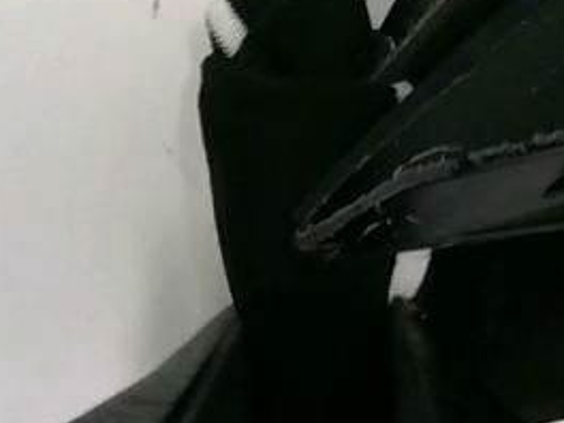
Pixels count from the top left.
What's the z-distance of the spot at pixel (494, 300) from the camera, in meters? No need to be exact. roughly 0.15 m
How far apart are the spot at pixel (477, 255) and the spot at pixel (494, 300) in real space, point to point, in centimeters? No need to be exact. roughly 1 cm
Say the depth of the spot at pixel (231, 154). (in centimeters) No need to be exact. roughly 13 cm
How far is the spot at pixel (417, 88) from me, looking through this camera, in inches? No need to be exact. roughly 4 in
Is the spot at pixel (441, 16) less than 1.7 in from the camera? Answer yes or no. no
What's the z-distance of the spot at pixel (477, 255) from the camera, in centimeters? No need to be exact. roughly 15 cm
